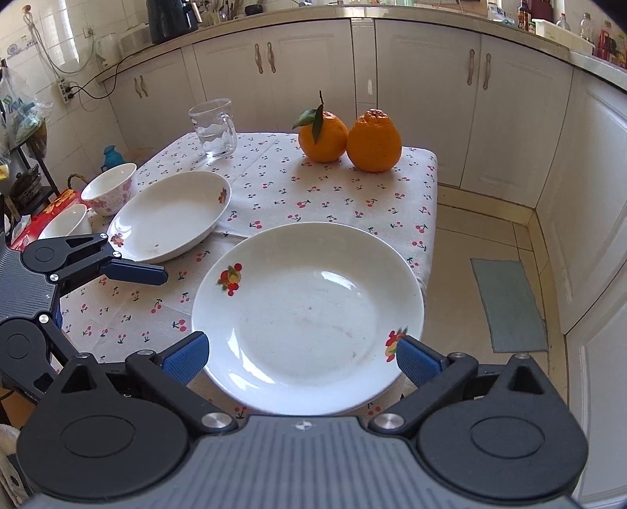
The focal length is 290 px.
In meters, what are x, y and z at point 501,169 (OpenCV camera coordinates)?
(0.802, -0.406, 0.936)

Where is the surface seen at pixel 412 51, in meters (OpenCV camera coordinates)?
(0.383, -0.766, 0.764)

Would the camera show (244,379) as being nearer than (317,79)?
Yes

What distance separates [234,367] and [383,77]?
1.096 meters

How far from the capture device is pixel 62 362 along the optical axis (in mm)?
121

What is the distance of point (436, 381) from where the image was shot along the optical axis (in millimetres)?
75

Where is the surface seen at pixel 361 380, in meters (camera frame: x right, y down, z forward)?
(0.039, 0.075, 0.186)

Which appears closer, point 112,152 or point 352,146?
point 352,146

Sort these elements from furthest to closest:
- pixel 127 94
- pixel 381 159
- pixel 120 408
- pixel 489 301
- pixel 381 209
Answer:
pixel 127 94 > pixel 489 301 > pixel 381 159 > pixel 381 209 > pixel 120 408

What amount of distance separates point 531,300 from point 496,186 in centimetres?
50.0

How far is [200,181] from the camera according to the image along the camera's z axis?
391mm

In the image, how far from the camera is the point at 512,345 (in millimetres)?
719

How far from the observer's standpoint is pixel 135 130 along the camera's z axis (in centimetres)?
154.2

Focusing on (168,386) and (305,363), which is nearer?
(168,386)

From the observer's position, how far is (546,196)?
33.66 inches

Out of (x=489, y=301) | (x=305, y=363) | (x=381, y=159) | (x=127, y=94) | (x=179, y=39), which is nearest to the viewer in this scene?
(x=305, y=363)

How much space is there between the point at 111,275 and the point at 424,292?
11.13 inches

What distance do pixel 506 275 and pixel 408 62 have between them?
2.808 ft

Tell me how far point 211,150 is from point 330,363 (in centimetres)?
44.0

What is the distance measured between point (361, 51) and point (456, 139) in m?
0.493

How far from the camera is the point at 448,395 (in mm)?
68

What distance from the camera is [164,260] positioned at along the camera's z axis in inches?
11.75

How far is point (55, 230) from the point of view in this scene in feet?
1.164
